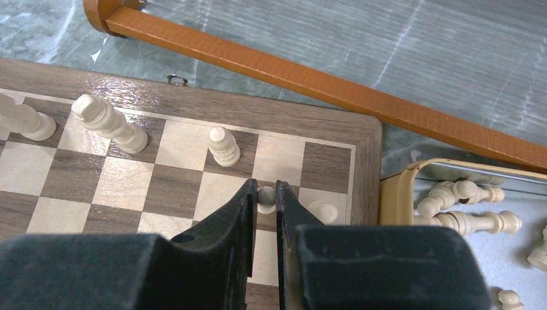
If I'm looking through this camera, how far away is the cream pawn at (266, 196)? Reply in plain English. 5.8 inches or so.
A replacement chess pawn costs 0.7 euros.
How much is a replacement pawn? 0.7 euros
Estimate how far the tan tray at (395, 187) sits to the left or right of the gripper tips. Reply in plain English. It comes to 2.9 inches right.
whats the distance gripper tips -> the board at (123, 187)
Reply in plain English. 3.6 inches, roughly.
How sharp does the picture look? A little soft, but mostly clear
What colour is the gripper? Black
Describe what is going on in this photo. A black gripper holds a small cream piece over a checkered wooden chessboard. Other cream chess pieces stand on the board, and more lie in a tan container to the right. An orange-brown strip runs across the grey surface behind the board.
